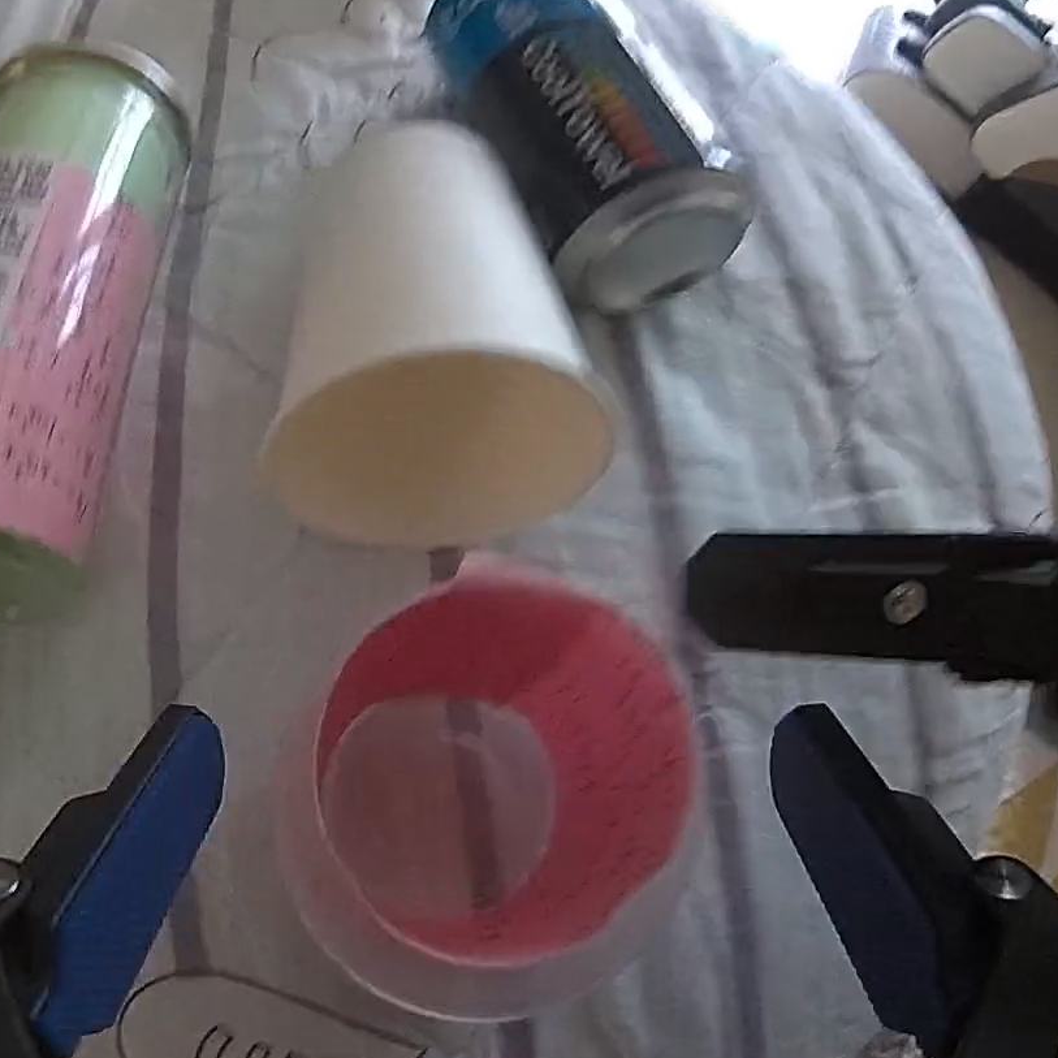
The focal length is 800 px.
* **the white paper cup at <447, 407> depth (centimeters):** 15.1
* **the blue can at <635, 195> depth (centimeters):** 18.6
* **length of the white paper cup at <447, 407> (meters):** 0.097
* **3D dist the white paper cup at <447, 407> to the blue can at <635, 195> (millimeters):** 80
